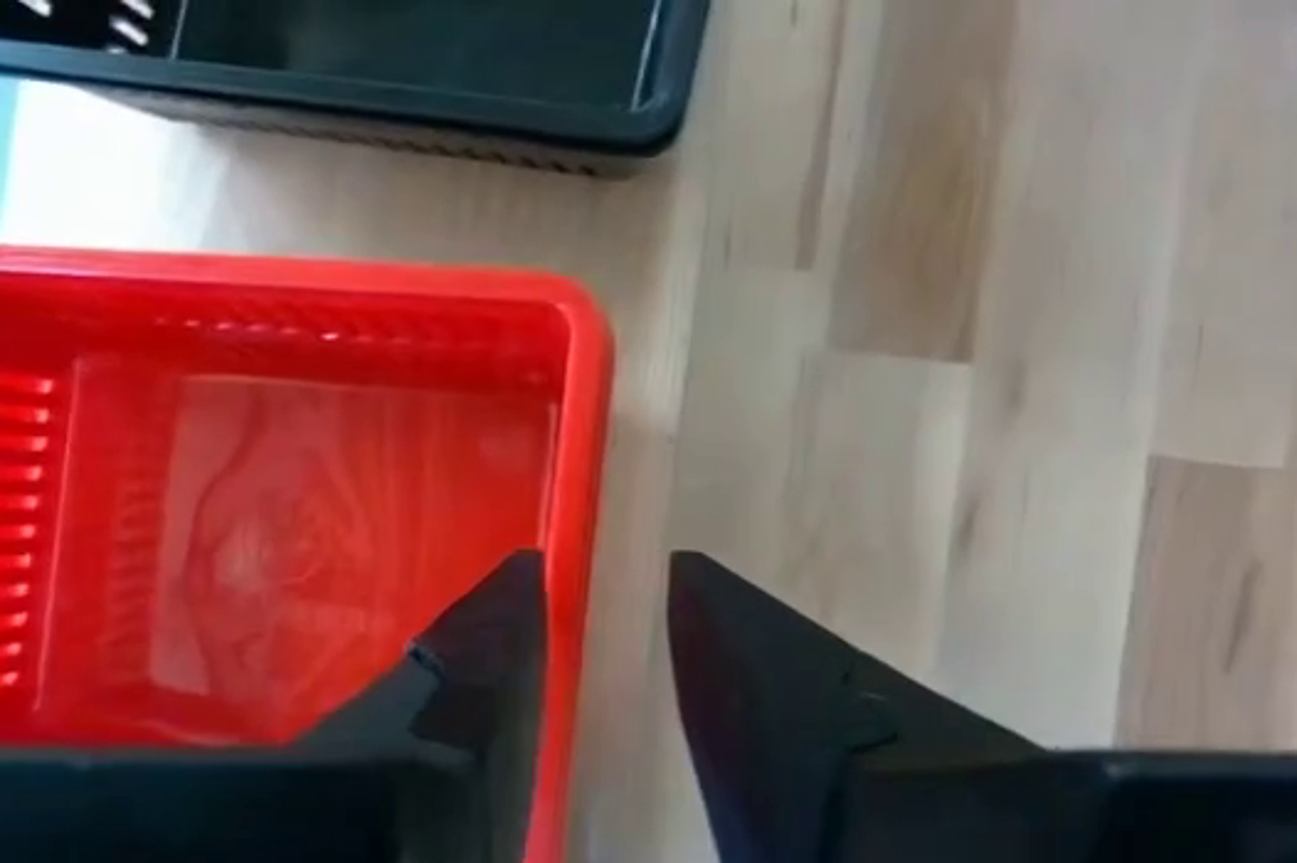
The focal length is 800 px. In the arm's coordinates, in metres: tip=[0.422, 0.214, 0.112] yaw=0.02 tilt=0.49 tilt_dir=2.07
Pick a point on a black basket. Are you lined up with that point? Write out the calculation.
Black basket: at (435, 62)
Spot straight below the gripper: (689, 553)
Error right in the picture: about -0.073 m
Error up in the picture: about 0.149 m
Picture right, in the arm's axes = (cos(yaw), sin(yaw)) = (cos(0.02), sin(0.02)) = (1.000, 0.020)
Picture up, in the arm's axes = (-sin(yaw), cos(yaw)) = (-0.020, 1.000)
Move = error right * picture right + error up * picture up = -0.073 * (1.000, 0.020) + 0.149 * (-0.020, 1.000) = (-0.076, 0.148) m
Target = tip + move = (0.422, 0.214) + (-0.076, 0.148) = (0.346, 0.362) m
Distance to move = sqrt((-0.076)^2 + 0.148^2) = 0.166 m
Lined up (within 0.02 m)? 0.166 >= 0.02, so no
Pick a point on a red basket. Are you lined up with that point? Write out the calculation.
Red basket: at (151, 477)
Spot straight below the gripper: (689, 553)
Error right in the picture: about -0.130 m
Error up in the picture: about 0.021 m
Picture right, in the arm's axes = (cos(yaw), sin(yaw)) = (cos(0.02), sin(0.02)) = (1.000, 0.020)
Picture up, in the arm's axes = (-sin(yaw), cos(yaw)) = (-0.020, 1.000)
Move = error right * picture right + error up * picture up = -0.130 * (1.000, 0.020) + 0.021 * (-0.020, 1.000) = (-0.130, 0.018) m
Target = tip + move = (0.422, 0.214) + (-0.130, 0.018) = (0.292, 0.232) m
Distance to move = sqrt((-0.130)^2 + 0.018^2) = 0.131 m
Lined up (within 0.02 m)? 0.131 >= 0.02, so no
